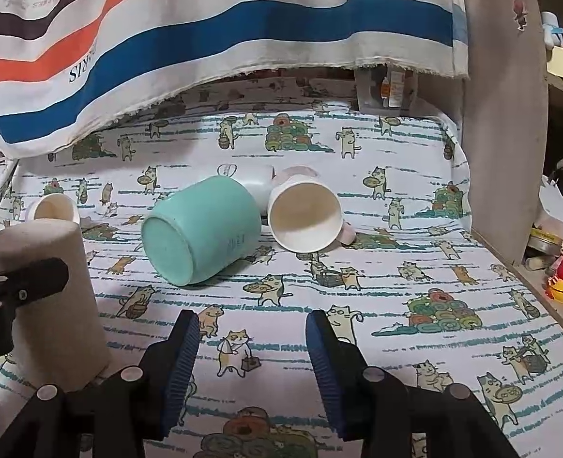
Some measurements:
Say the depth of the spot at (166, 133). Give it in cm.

47.1 cm or so.

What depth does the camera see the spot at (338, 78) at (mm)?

About 577 mm.

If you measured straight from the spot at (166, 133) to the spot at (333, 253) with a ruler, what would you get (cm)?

Just about 34.9 cm.

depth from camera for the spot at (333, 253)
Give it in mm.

341 mm from the camera.

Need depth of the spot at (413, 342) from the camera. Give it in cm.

Roughly 20.5 cm from the viewpoint.

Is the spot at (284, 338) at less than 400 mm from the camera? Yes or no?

yes

